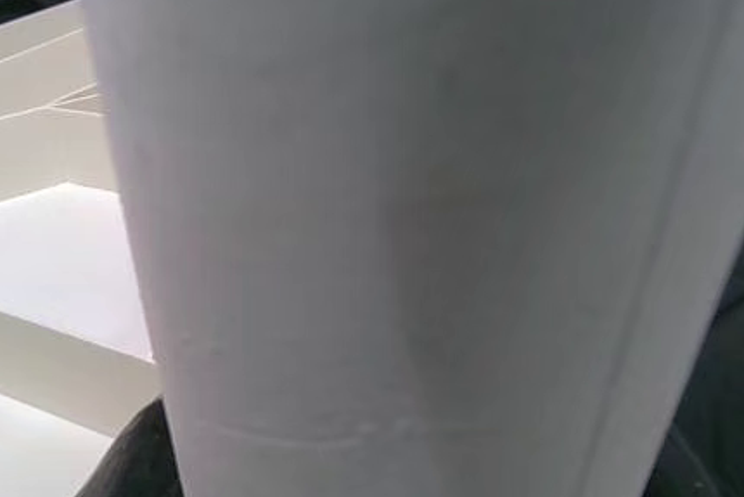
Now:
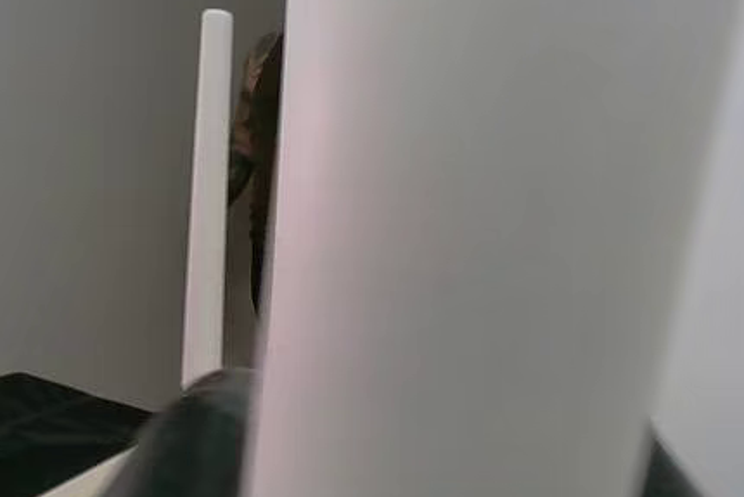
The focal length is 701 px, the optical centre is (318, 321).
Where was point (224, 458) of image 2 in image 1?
on the gripper
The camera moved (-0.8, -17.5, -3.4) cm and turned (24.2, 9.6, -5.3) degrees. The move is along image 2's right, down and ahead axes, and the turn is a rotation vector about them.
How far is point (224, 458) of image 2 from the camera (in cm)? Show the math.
Match in image 1: it moves with the camera, so can't triangulate
Depth ≈ 6.5 cm
